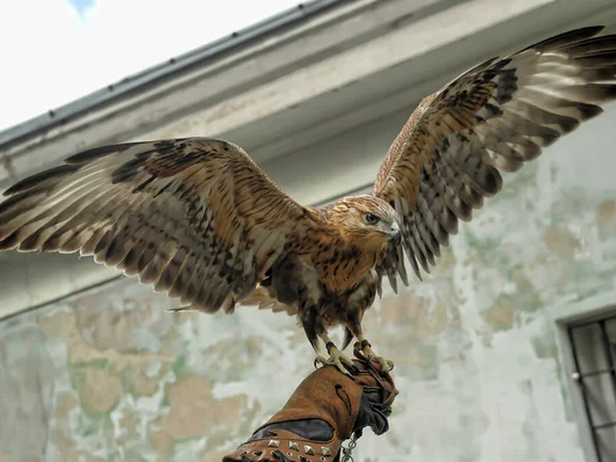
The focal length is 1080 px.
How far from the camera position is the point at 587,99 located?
4226mm

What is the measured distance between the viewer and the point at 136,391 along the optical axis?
6536mm

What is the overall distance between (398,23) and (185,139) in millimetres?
2897

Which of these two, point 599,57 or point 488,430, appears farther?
point 488,430

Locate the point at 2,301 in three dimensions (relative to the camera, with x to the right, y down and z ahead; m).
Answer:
(-2.06, 0.48, 7.31)

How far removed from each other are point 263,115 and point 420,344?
1.67 m

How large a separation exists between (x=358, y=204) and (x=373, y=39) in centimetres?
295

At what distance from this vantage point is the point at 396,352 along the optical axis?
577cm

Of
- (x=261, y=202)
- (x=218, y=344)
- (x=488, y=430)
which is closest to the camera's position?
(x=261, y=202)

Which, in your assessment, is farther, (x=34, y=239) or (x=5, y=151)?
(x=5, y=151)

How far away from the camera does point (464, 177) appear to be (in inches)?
164

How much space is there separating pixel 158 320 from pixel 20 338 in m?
1.14

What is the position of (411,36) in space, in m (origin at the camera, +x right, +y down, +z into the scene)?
(0.58, -1.09, 6.04)

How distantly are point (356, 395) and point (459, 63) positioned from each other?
3.25 m

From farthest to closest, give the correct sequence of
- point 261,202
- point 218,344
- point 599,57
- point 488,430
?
point 218,344, point 488,430, point 599,57, point 261,202

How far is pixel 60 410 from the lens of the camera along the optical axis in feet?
22.3

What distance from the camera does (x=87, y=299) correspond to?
6936 millimetres

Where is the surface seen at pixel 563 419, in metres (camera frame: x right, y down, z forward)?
(1.24, 0.91, 5.21)

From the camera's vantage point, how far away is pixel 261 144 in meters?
6.60

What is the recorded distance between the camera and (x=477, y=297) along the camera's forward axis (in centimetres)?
566

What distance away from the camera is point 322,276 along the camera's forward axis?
347 centimetres

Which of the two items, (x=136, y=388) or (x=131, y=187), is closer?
(x=131, y=187)

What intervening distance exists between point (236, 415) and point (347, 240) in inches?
116
